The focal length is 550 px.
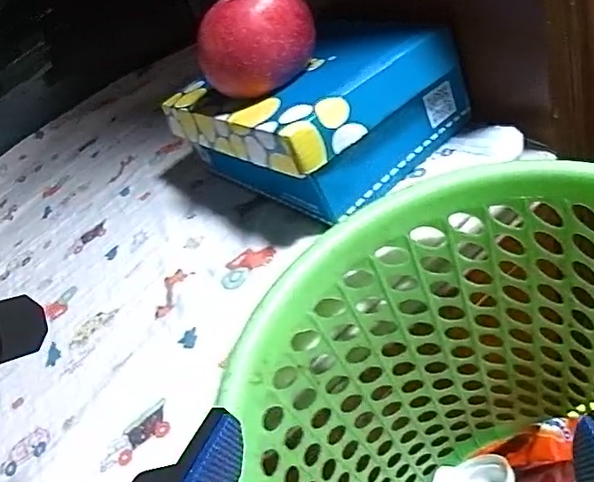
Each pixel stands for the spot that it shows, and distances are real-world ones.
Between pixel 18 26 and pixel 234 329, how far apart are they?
739 mm

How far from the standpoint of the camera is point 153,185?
1.864ft

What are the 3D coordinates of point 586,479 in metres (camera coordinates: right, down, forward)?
(0.058, 0.050, 0.093)

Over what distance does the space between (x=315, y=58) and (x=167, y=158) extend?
0.839 feet

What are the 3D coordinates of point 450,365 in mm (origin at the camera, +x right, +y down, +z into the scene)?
(103, 84, 352)

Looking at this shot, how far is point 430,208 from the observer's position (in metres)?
0.29

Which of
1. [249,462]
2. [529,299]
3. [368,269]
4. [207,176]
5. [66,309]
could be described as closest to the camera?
[249,462]

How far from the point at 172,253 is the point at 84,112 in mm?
528

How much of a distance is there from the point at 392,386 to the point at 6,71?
815 millimetres

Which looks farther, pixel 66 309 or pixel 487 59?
pixel 66 309

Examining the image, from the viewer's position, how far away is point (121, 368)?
36.6cm

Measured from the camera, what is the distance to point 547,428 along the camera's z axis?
0.32 meters

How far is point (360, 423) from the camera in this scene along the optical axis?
322 mm

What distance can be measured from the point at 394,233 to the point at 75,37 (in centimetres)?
78.3

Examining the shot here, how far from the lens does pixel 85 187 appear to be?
0.65 meters

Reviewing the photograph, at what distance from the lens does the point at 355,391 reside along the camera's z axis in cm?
31.1

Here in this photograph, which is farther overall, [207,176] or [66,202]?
[66,202]

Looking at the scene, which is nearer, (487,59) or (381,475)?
(381,475)

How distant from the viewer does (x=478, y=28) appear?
35.7 centimetres

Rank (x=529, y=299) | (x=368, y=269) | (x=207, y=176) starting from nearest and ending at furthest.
(x=368, y=269) < (x=529, y=299) < (x=207, y=176)

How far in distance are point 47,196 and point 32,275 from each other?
0.603ft

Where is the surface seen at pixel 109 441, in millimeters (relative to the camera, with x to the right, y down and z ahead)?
(-124, 123, 317)

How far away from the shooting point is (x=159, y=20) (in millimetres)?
910
